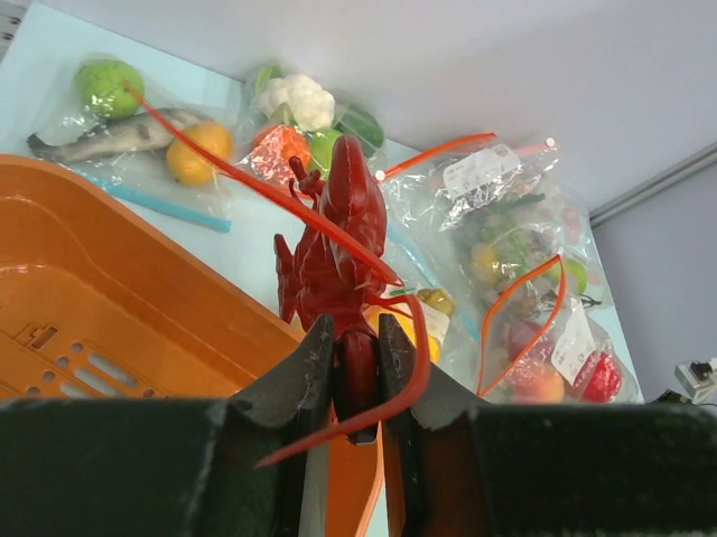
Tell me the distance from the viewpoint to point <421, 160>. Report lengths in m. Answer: 0.678 m
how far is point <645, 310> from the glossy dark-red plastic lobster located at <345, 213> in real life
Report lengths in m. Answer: 0.976 m
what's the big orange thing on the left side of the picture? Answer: it's an orange plastic bin with slots and holes in the bottom.
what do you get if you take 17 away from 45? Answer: 45 minus 17 is 28.
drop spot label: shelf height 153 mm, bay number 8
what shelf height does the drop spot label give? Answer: 153 mm
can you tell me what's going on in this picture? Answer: a black gripper is holding a dark red toy lobster over an orange plastic bin, with clear bags of toy food lying on a pale surface behind it.
